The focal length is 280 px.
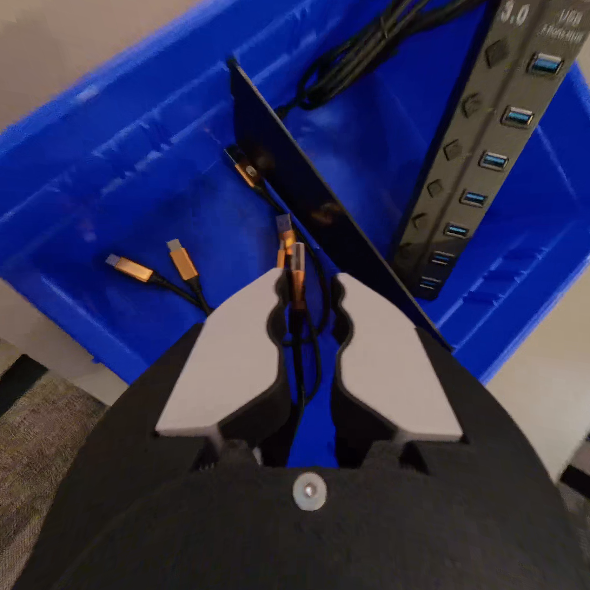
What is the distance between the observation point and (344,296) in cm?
11.4

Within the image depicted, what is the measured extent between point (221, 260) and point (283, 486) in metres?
0.180

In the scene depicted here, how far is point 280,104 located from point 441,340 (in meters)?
0.194

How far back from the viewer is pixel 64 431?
2.755ft

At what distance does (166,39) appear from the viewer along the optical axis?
10.8cm

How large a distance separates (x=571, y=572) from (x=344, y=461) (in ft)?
0.454

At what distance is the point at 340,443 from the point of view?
0.569 feet

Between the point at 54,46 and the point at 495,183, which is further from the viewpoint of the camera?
the point at 54,46

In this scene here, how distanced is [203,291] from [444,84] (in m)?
0.227

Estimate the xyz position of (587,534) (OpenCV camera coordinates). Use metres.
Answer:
(1.465, 1.198, 1.327)

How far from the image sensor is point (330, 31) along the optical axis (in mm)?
172

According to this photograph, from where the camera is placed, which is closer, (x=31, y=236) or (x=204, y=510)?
(x=204, y=510)

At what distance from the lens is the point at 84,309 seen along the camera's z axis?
0.154 meters

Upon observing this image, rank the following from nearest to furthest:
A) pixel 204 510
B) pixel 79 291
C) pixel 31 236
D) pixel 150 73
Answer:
pixel 204 510 → pixel 150 73 → pixel 31 236 → pixel 79 291

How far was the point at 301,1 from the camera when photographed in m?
0.138

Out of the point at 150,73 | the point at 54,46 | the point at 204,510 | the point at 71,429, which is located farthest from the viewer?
the point at 71,429

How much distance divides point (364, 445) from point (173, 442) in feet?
0.152

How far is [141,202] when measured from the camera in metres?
0.182

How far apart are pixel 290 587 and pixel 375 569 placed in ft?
0.041

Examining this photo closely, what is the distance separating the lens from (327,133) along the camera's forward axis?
222 millimetres

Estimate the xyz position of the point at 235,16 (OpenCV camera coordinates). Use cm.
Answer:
(-2.4, -11.4, 11.8)

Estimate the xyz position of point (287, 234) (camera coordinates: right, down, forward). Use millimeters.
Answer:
(-5, -44, 207)

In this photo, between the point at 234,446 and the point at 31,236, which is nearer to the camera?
the point at 234,446
